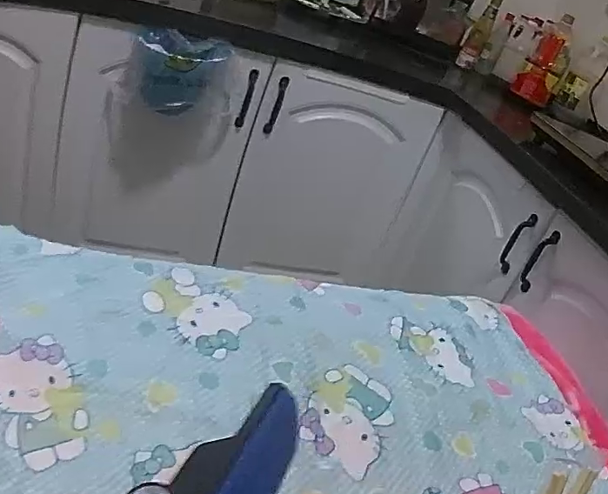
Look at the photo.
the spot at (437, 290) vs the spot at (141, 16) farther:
spot at (437, 290)
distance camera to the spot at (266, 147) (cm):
114.4
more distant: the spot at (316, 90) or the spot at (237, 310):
spot at (316, 90)
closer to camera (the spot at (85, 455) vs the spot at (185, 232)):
spot at (85, 455)
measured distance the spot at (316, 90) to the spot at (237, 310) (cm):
65.8
